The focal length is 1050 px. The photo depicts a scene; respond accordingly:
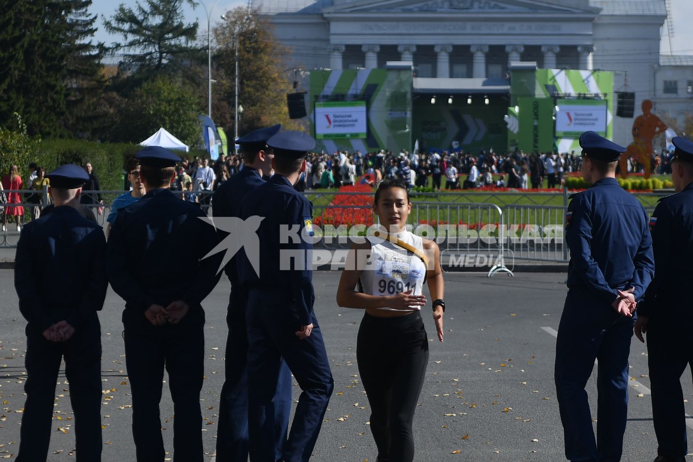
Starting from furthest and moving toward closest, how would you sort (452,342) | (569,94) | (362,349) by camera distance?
(569,94)
(452,342)
(362,349)

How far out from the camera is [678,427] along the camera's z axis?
19.4 ft

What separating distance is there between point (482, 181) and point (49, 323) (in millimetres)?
43491

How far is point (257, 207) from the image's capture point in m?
5.53

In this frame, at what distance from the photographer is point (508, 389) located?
848cm

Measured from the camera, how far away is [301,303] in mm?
5403

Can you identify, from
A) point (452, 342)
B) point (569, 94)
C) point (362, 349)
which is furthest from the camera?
point (569, 94)

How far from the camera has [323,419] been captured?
7.39m

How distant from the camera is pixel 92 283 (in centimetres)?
571

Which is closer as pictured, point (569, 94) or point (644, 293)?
point (644, 293)

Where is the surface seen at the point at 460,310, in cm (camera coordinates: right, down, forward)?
(148, 104, 1368)

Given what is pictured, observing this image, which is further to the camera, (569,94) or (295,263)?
(569,94)

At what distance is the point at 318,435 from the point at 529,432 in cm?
144

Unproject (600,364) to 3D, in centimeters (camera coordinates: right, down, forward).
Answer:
(141, 75, 581)

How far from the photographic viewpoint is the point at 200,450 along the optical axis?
5.69m

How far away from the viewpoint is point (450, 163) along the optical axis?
47.2m

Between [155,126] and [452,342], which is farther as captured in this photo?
[155,126]

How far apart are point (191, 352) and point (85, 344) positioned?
1.87ft

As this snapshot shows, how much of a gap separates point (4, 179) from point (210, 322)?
19387mm

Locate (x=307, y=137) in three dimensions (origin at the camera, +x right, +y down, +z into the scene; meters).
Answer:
(-0.21, -0.50, 5.62)

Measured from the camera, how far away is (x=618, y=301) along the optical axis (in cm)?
564

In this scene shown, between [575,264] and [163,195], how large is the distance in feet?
7.42

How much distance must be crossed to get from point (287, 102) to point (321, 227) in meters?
31.3
